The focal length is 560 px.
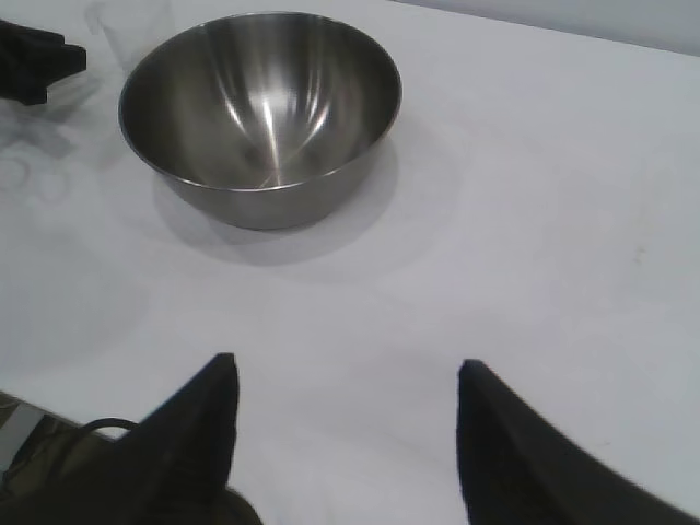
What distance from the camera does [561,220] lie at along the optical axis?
1.377 feet

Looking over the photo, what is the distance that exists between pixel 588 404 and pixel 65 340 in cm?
32.5

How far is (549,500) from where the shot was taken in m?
0.07

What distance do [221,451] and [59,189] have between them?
0.41 metres

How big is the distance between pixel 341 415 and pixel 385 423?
0.03m

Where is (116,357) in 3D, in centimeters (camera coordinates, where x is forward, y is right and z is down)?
(35.4, -14.9, 6.7)

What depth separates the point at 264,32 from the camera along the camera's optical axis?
0.46 metres

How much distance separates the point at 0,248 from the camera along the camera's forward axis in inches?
16.10

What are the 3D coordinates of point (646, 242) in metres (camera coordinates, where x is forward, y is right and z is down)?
(0.406, 0.210, -0.006)

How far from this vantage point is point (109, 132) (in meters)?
0.49

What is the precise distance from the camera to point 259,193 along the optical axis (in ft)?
1.12

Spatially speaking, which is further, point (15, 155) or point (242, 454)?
point (15, 155)

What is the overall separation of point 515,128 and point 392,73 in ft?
0.46

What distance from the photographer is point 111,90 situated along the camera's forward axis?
0.52m

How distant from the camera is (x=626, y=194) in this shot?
436 millimetres

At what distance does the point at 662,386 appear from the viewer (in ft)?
1.11

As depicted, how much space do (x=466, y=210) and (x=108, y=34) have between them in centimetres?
41.3

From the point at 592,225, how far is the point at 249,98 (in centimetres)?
29.1

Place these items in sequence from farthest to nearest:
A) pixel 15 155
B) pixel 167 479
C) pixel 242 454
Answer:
pixel 15 155 > pixel 242 454 > pixel 167 479

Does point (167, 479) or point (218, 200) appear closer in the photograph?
point (167, 479)

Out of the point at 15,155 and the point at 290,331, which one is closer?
the point at 290,331

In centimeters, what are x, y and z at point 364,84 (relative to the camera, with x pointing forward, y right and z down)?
(44.1, 0.9, -13.0)

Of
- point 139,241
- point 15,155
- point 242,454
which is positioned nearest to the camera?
point 242,454
